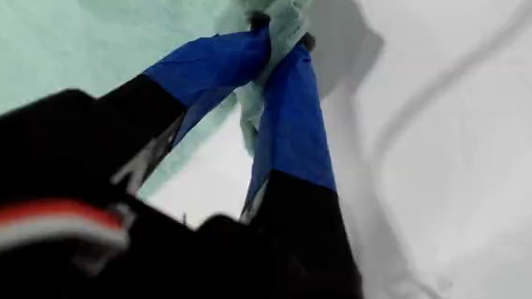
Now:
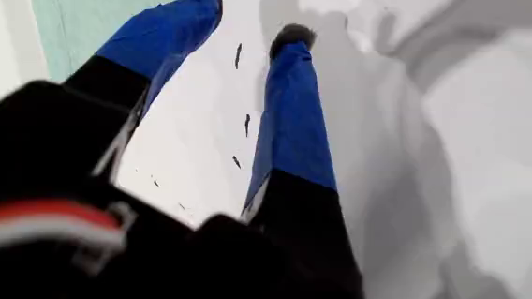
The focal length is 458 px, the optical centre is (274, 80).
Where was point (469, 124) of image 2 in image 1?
[375, 245]
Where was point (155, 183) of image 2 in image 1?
out of view
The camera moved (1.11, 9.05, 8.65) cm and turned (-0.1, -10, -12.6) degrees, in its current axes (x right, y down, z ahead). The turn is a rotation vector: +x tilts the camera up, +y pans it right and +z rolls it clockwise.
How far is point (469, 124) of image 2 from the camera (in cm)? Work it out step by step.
Match in image 1: (375, 245)
Lens distortion: small
Corrected for the turn = (375, 245) rotated by (0.1, 10, 12.6) degrees = (421, 280)
Parallax in y = 280 − 124 = 156 px
Pixels from centre = 280 − 80 = 200 px
Depth = (focal length × move down − pixels from centre × move ahead) / parallax = (458 × 9.05 − 200 × 8.65) / 156 = (4144.9 − 1730) / 156 = 2414.9 / 156 = 15.5 cm
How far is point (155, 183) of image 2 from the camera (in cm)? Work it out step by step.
Match in image 1: out of view, so can't triangulate
Depth ≈ 24.6 cm
